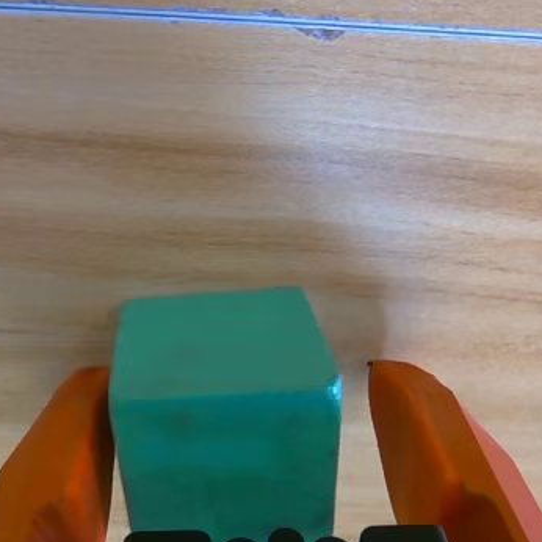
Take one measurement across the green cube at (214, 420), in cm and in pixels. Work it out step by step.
Actual size: about 3.8 cm
Edges: (113, 428), (341, 412)
Apparent size = sqrt((341 - 113)^2 + (428 - 412)^2) = 229 px
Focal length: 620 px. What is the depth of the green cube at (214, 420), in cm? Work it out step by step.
Depth = focal length * actual size / apparent size = 620 * 3.8 / 229 = 10.3 cm
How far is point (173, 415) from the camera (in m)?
0.103
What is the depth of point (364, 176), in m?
0.127
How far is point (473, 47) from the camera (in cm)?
11.5
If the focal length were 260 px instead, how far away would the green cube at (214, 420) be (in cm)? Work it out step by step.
Depth = focal length * actual size / apparent size = 260 * 3.8 / 229 = 4.3 cm
